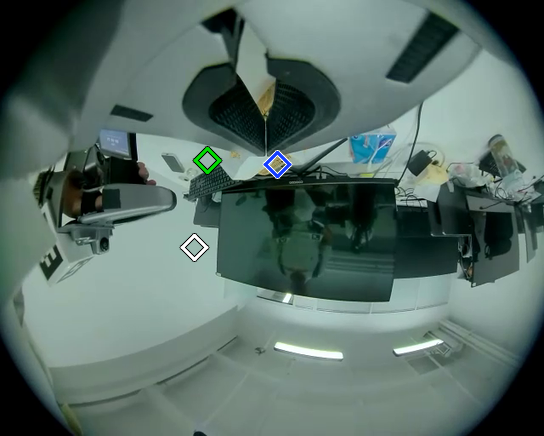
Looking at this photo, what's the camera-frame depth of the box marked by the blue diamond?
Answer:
About 342 millimetres from the camera.
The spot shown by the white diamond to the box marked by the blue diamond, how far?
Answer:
Around 1719 millimetres, point to point.
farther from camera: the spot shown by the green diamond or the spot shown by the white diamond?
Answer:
That's the spot shown by the white diamond.
